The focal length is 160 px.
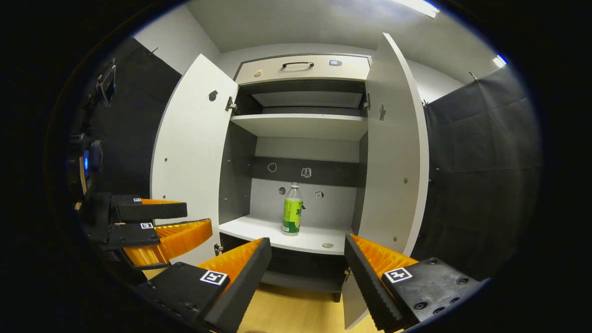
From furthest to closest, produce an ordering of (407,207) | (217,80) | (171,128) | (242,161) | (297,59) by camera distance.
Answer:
(242,161) → (297,59) → (217,80) → (171,128) → (407,207)

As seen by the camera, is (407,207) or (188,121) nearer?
(407,207)

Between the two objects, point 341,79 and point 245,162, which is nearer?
point 341,79

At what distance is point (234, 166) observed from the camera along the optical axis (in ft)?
1.96

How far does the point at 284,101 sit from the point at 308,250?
0.70 meters

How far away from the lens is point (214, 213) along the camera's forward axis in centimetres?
47.6

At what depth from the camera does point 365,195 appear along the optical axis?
1.217 feet

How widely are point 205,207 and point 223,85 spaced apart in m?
0.47

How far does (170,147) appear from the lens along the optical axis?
11.97 inches

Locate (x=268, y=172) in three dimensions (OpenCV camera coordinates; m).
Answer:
(-0.125, 0.034, 0.724)

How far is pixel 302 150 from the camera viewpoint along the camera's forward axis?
0.70 metres

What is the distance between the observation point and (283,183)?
0.70 meters

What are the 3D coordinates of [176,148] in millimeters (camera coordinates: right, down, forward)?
(-308, -52, 325)

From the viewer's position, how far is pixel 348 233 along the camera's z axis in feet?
1.82

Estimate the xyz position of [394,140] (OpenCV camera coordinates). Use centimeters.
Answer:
(17.0, -5.2, 23.6)

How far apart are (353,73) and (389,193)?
468mm

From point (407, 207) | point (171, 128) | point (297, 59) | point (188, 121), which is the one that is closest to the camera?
point (407, 207)

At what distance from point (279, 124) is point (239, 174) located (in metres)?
0.28

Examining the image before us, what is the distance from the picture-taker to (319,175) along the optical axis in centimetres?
67.5

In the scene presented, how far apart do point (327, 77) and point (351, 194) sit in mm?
530

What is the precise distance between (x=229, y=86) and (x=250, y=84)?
0.09m

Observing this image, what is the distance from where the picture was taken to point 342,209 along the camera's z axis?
0.64 metres
